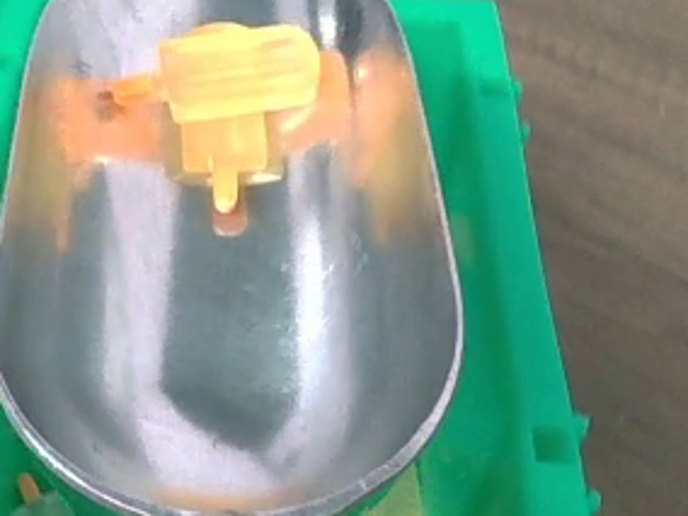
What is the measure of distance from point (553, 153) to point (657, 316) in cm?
6.7

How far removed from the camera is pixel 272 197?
0.13 m

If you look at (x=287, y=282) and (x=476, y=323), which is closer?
(x=287, y=282)

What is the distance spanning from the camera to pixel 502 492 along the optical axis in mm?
169

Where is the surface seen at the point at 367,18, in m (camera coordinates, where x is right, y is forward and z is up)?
(0.003, 0.149, 0.037)

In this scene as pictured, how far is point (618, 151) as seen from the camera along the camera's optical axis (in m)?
0.33

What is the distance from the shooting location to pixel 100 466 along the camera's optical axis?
100 millimetres

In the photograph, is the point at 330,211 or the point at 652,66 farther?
the point at 652,66

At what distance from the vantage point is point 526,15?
1.207ft

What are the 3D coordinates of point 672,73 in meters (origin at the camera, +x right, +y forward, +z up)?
(0.114, 0.353, 0.064)

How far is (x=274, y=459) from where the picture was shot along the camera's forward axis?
10.5 centimetres

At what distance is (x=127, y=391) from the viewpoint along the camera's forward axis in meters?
0.11

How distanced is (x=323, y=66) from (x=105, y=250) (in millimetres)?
46

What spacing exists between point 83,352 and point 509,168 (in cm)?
11.9

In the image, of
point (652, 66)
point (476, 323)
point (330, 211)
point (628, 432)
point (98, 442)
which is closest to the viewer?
point (98, 442)

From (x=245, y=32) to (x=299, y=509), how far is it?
0.08m

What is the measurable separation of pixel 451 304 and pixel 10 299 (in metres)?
0.05

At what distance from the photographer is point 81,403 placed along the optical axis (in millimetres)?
104

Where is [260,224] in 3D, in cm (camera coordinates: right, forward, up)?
(-1.1, 12.6, 0.4)

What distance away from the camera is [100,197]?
0.406 feet

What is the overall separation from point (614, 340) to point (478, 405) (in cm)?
10.1

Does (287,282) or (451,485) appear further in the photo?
(451,485)

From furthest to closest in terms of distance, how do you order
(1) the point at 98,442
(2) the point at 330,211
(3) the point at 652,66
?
(3) the point at 652,66
(2) the point at 330,211
(1) the point at 98,442
